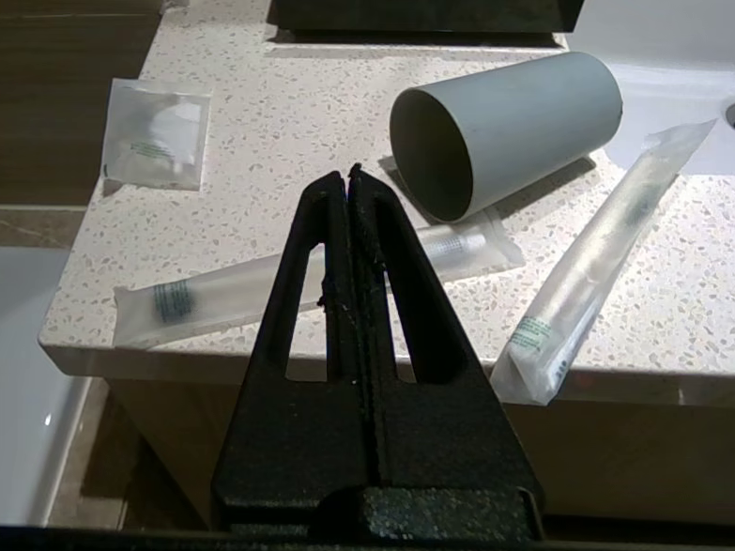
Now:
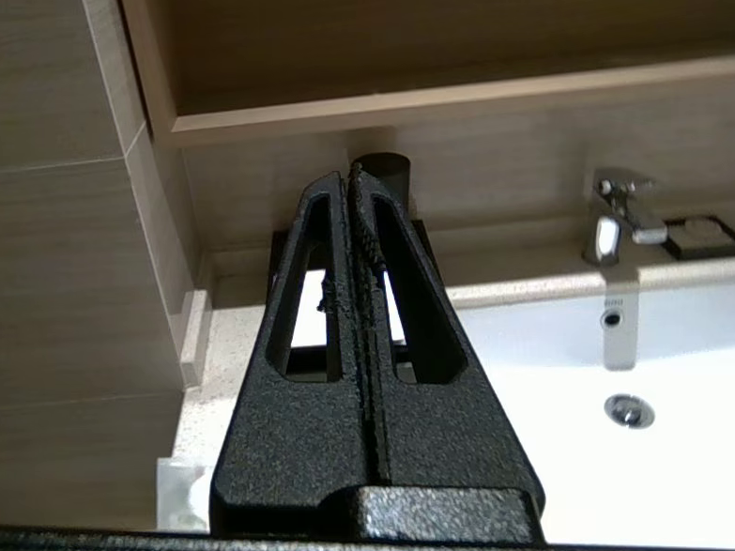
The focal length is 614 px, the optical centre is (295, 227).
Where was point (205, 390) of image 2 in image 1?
[191, 12]
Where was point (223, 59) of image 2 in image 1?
out of view
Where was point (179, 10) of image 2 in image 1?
out of view
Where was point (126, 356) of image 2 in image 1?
out of view
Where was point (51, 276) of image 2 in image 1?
out of view
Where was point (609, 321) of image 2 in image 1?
out of view
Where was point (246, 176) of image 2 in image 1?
out of view
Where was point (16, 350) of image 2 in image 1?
out of view
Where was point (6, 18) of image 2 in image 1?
out of view
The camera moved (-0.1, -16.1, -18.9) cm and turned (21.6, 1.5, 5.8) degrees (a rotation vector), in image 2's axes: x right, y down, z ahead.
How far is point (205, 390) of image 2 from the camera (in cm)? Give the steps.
Match in image 1: (191, 12)
Lens distortion: small
Without the rotation = (191, 12) rotated by (-21.6, -1.5, -5.8) degrees = (171, 263)
Shift in y = 263 − 390 = -127 px
Pixels from centre = 263 − 227 = 36 px
Depth = (focal length × move down − pixels from centre × move ahead) ÷ shift = (614 × (-16.1) − 36 × (-18.9)) ÷ (-127) = (-9885.4 − (-680.4)) ÷ (-127) = -9205 ÷ (-127) = 72.5 cm
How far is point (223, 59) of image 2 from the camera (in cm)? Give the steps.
Match in image 1: out of view, so can't triangulate
Estimated depth ≈ 76.2 cm
